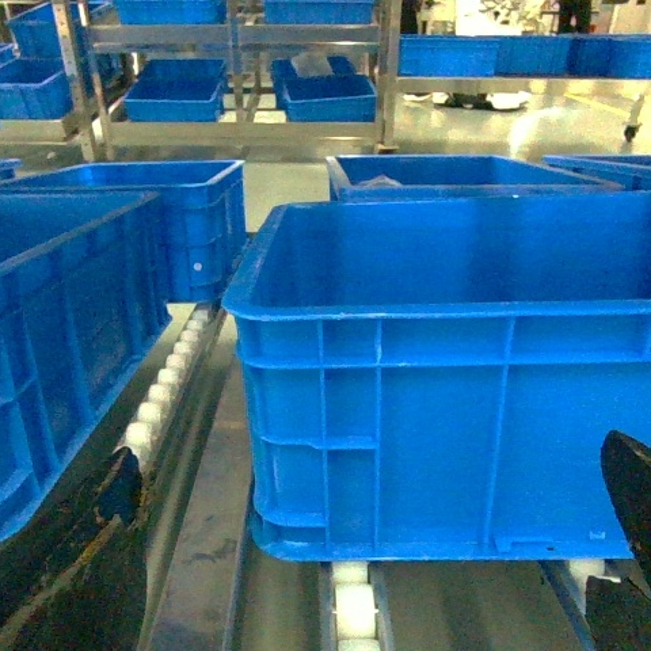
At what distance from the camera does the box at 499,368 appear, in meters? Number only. 0.276
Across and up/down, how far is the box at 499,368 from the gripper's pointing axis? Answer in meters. right: 0.081 / down: 0.084
